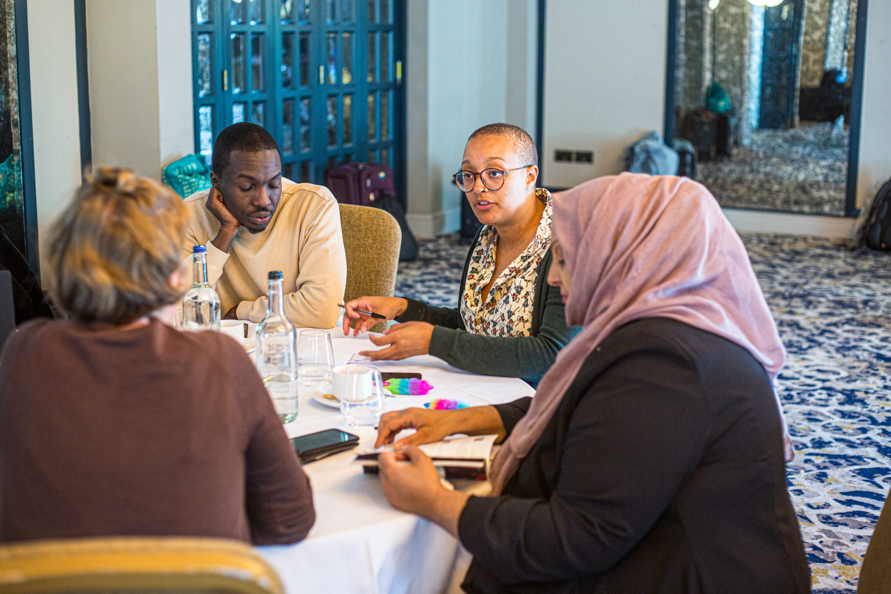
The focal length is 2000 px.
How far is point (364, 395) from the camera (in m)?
2.872
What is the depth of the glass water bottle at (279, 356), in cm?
289.8
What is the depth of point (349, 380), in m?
2.866
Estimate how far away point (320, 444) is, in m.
2.778
